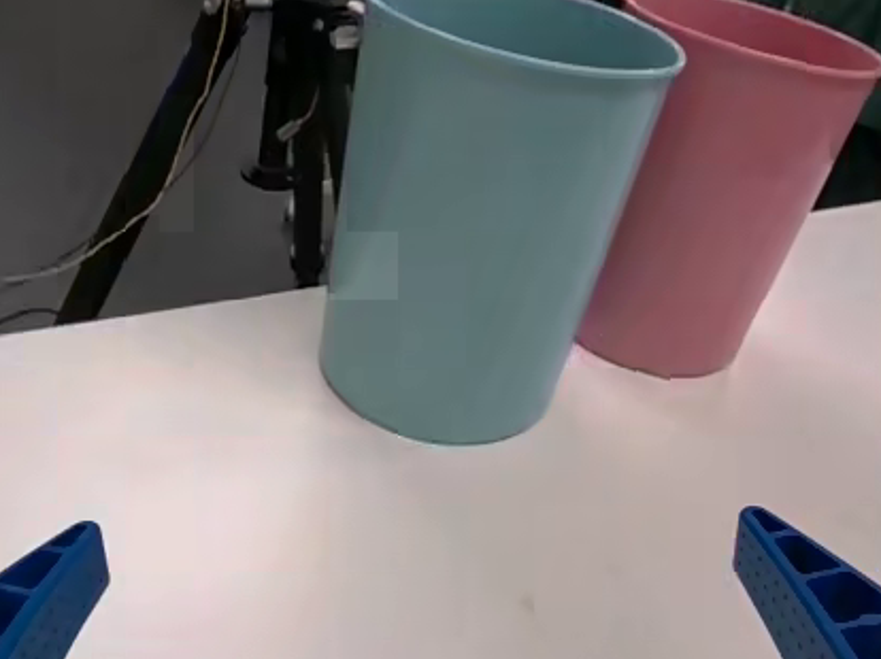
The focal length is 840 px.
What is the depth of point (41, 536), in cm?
36.9
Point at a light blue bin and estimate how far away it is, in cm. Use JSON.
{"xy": [488, 217], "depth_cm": 38.9}
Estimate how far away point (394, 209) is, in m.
0.402
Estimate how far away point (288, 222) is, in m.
2.466
